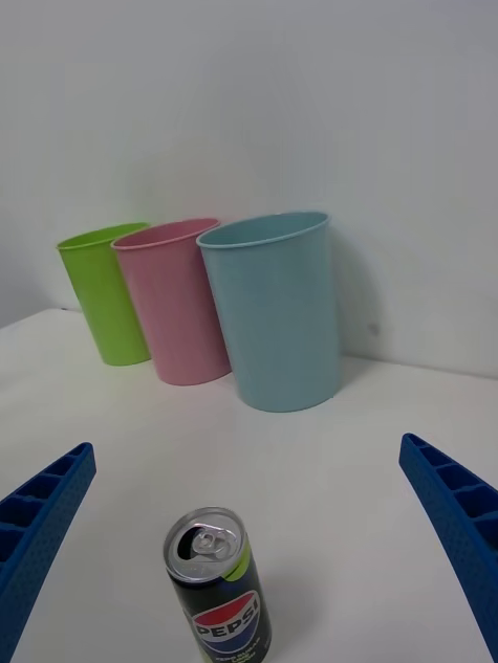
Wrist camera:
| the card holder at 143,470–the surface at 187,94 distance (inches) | Not in frame |
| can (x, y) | 216,588 |
